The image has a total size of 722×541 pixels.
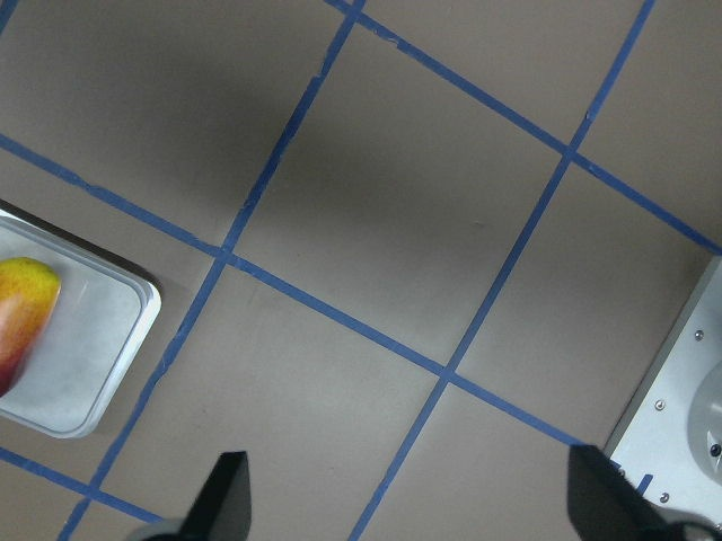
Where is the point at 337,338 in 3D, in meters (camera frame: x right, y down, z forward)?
(-0.024, 0.062, 0.487)

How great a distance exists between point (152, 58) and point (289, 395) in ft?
1.040

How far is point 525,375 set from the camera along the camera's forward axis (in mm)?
521

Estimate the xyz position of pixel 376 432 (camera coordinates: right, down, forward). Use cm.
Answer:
(1.2, 15.3, 50.2)

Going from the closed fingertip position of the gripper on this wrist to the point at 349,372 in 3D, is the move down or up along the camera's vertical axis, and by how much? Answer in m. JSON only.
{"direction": "down", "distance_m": 0.037}

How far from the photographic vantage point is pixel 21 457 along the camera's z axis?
0.454m

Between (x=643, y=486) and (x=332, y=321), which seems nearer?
(x=332, y=321)

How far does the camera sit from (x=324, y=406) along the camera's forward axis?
0.492m

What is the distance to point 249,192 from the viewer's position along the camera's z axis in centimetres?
46.3

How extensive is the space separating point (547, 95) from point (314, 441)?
1.297ft

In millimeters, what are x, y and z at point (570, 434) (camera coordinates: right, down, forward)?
(211, 166, 535)

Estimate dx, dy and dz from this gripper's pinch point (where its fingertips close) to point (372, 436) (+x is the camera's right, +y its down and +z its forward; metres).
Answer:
(-0.004, 0.100, 0.342)

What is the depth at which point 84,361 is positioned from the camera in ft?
1.377

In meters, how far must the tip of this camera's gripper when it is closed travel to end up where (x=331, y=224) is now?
0.335

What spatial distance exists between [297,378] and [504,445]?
0.220 m

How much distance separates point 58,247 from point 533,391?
1.465ft

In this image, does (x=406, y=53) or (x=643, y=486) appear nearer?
(x=406, y=53)

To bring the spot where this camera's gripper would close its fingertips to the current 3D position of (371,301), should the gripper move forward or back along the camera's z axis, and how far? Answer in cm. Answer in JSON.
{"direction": "forward", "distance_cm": 32.9}

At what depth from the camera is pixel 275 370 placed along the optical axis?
0.481 metres

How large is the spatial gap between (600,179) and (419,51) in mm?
216

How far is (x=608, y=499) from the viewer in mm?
120

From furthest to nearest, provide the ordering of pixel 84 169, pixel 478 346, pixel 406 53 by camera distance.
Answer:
pixel 478 346, pixel 406 53, pixel 84 169

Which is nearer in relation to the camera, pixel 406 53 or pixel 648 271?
pixel 406 53

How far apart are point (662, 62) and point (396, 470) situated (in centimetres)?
47.7

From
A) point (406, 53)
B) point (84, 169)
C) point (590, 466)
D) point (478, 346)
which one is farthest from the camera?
point (478, 346)

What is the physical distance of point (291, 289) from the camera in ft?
1.563

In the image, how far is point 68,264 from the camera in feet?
1.351
